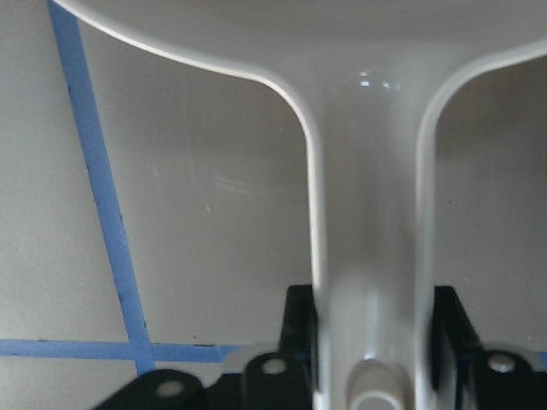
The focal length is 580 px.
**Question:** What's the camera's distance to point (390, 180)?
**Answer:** The camera is 15.3 cm from point (390, 180).

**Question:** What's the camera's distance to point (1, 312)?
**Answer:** The camera is 28.0 cm from point (1, 312).

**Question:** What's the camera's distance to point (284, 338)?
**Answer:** The camera is 12.6 cm from point (284, 338).

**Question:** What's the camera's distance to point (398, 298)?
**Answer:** The camera is 15.4 cm from point (398, 298).

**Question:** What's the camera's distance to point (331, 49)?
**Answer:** The camera is 15.8 cm from point (331, 49).

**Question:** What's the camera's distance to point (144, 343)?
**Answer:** The camera is 27.2 cm from point (144, 343).

